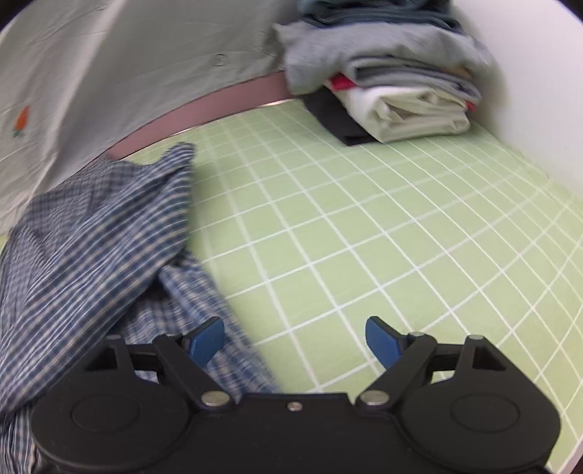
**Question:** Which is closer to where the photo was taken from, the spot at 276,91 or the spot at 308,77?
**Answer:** spot at 308,77

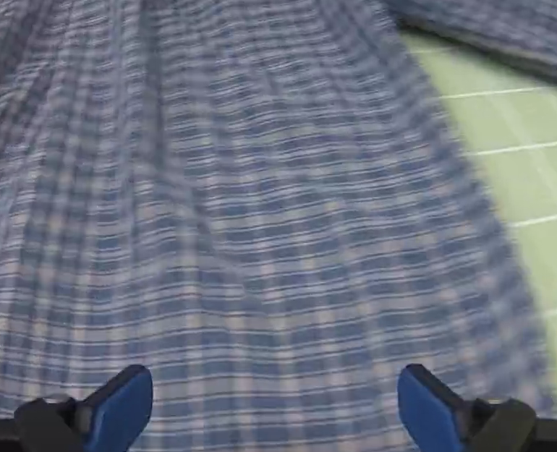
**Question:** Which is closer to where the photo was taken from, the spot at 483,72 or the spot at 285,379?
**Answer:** spot at 285,379

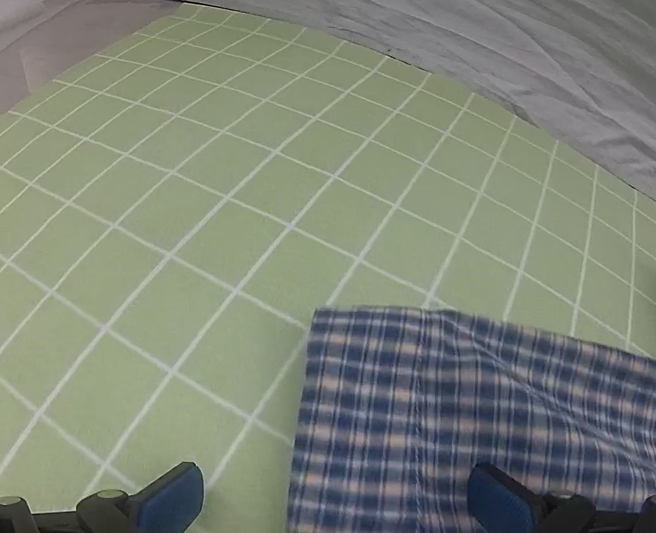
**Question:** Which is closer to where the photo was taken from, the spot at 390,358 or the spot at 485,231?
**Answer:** spot at 390,358

